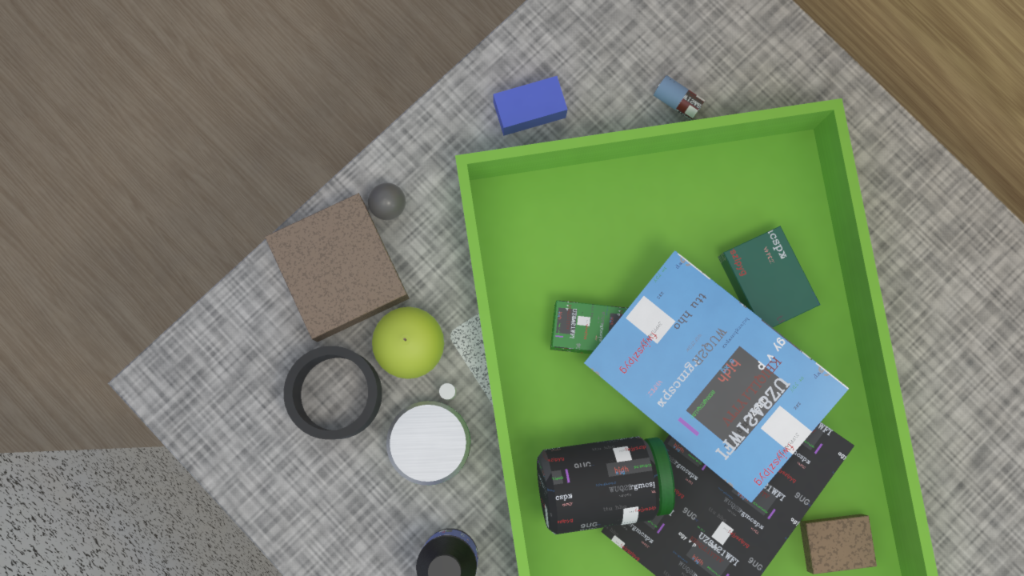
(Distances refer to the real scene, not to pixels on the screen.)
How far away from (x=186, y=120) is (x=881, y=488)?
133.5 centimetres

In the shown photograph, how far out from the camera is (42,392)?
1.84m

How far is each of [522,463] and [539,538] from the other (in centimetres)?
7.9

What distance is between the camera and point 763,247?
1.12 meters

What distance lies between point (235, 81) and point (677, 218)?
1.05m

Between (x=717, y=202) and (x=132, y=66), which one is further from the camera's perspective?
(x=132, y=66)

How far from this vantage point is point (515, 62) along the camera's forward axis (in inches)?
46.56

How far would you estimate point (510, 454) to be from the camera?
1.05 m

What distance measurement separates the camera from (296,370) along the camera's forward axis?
108.7 cm

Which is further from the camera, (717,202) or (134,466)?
(134,466)

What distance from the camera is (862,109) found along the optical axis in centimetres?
118.0

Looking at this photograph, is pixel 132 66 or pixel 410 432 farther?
pixel 132 66

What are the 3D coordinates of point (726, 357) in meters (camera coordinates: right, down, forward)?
(0.209, 0.067, 1.051)

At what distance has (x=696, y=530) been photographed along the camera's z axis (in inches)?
42.03

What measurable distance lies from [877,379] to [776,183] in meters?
0.23

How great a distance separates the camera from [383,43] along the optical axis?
75.84 inches

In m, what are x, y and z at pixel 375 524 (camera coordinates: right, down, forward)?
(-0.141, 0.244, 1.115)
